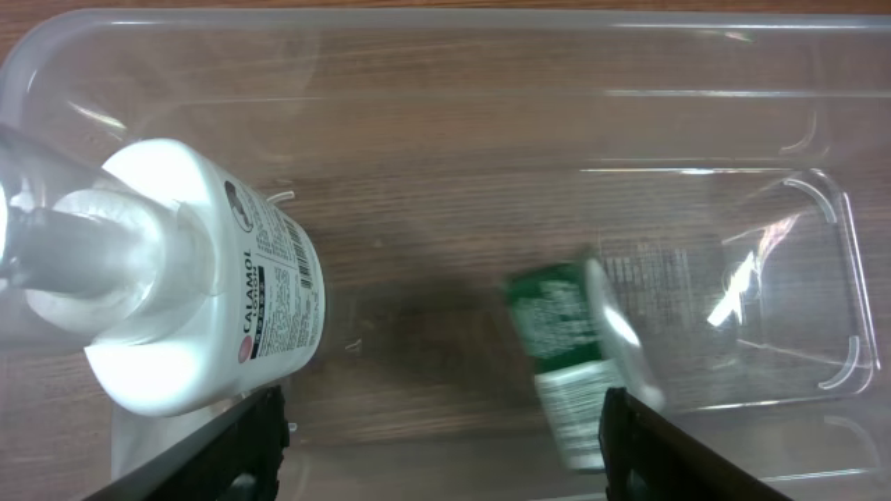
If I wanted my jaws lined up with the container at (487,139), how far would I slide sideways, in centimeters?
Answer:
2.0cm to the right
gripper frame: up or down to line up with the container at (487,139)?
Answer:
up
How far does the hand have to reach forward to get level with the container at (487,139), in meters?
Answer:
roughly 0.143m
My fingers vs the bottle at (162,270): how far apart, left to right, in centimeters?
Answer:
5.2cm to the left
